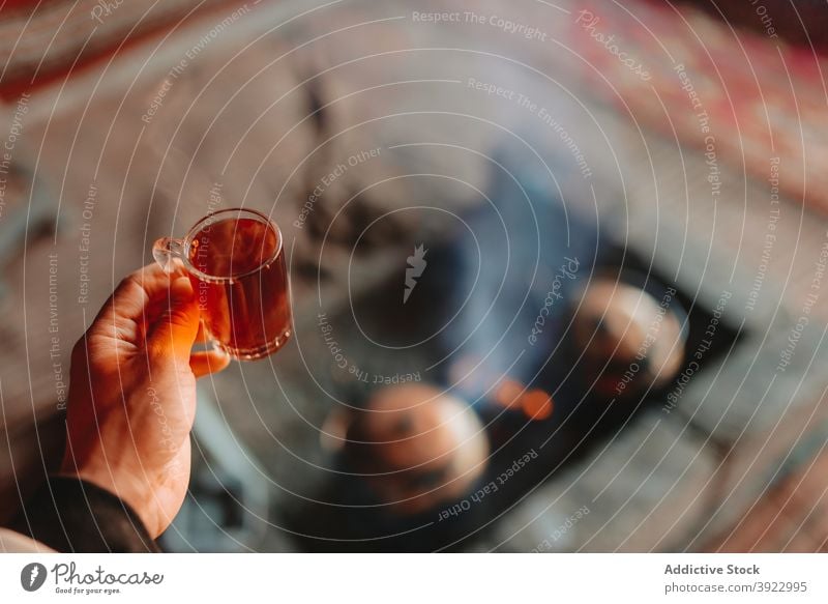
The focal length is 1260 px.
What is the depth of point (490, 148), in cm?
70.2
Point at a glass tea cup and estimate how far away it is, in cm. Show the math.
Location: (236, 280)
Edges: (207, 216), (269, 353)
Span in pixels = √((269 - 207)² + (353 - 216)²) = 150 px
True span ≈ 8.0 cm
Distance from the camera = focal length · true span / span in pixels = 1260 · 8.0 / 150 = 67.2 cm
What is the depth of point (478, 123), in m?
0.70
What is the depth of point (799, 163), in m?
0.70
